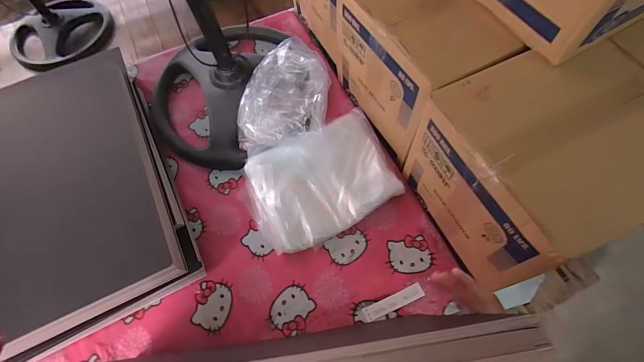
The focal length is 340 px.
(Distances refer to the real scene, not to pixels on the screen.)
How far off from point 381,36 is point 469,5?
16.5 cm

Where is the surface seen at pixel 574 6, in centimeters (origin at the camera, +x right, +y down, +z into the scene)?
(32.5, -22.4, 43.9)

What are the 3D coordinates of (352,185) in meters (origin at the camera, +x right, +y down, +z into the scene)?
(0.062, 0.010, 0.697)

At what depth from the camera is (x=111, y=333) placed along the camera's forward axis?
24.40 inches

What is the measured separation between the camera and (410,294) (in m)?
0.621

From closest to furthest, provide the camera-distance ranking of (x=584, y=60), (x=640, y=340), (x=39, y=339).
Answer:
(x=39, y=339)
(x=584, y=60)
(x=640, y=340)

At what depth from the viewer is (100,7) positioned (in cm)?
142.2

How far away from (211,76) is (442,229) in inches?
22.98

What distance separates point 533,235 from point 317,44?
68.8 centimetres

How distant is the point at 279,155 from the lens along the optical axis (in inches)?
28.60

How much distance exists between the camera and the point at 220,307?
633mm

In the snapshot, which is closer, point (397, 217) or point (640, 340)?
point (397, 217)

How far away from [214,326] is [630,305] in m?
1.521

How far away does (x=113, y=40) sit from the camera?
1.381m

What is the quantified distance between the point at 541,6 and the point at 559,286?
1.070 m

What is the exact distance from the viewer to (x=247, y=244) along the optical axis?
2.231 ft

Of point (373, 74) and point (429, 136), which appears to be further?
point (373, 74)

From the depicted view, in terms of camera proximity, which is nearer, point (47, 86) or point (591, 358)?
point (47, 86)

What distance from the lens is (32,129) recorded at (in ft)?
2.677

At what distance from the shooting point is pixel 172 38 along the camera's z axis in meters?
1.386

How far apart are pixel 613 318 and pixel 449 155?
4.320 ft

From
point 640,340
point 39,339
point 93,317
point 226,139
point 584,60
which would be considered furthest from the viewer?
point 640,340

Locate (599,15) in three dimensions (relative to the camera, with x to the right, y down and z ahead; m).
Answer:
(0.353, -0.211, 0.434)
